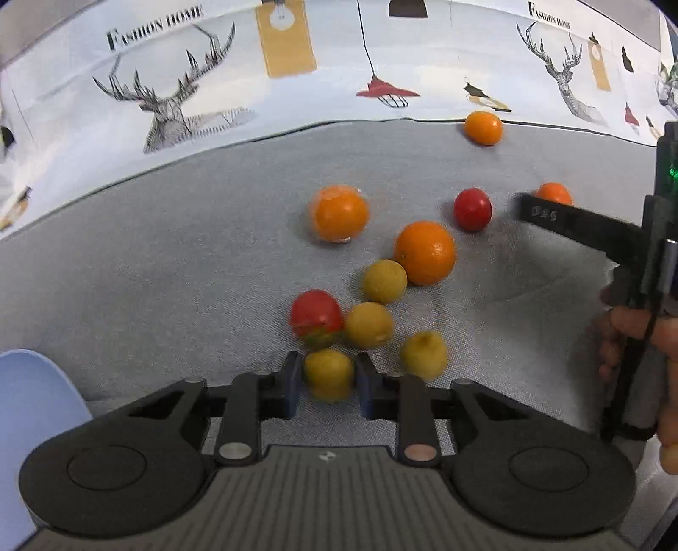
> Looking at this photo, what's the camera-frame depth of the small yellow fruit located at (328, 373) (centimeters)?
Roughly 13.2 centimeters.
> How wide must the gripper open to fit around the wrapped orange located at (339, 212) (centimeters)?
Roughly 3.7 centimeters.
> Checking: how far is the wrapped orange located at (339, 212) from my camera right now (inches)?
Roughly 7.3 inches.
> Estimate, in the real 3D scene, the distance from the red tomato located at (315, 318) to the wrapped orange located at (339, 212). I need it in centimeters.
Roughly 6.7 centimeters.
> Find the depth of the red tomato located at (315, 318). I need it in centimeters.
Roughly 15.9 centimeters.
